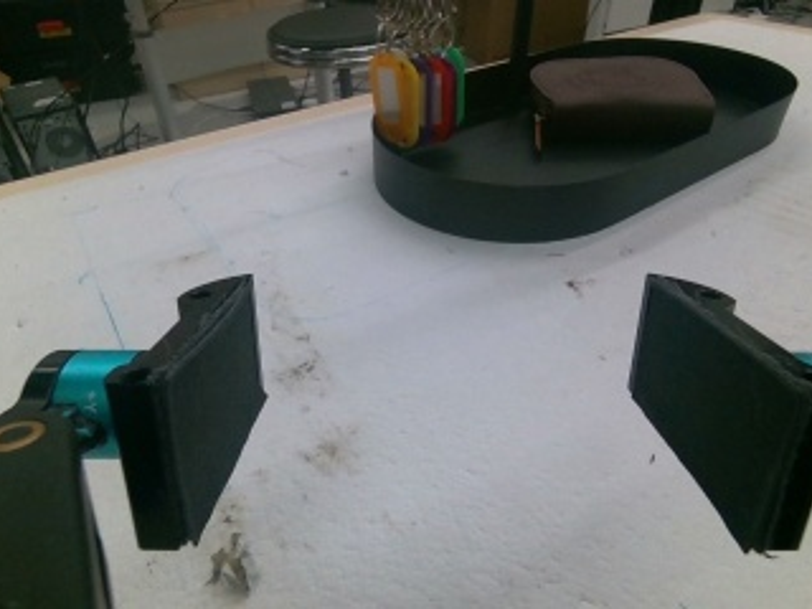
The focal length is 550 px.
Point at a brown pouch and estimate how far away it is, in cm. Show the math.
Pixel: (625, 100)
Opposite edges: (537, 104), (712, 95)
Size in pixels = √((712 - 537)² + (104 - 95)²) = 175 px
Actual size ≈ 10.5 cm
Depth = focal length × actual size / size in pixels = 550 × 10.5 / 175 = 33.0 cm
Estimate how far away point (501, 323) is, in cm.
21.9
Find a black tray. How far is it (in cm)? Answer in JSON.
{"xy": [470, 186], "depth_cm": 24.9}
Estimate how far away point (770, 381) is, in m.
0.07
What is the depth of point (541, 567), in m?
0.14
